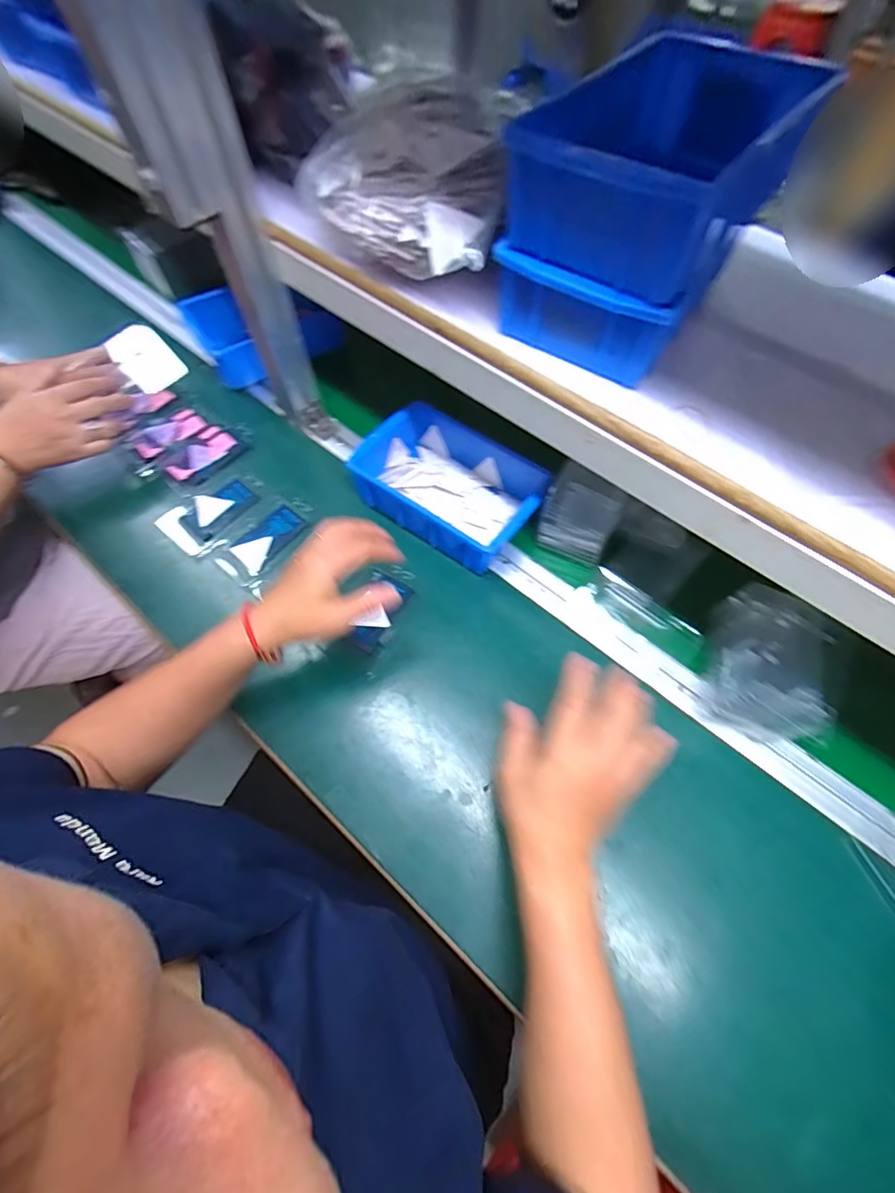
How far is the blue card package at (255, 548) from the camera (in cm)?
55.8
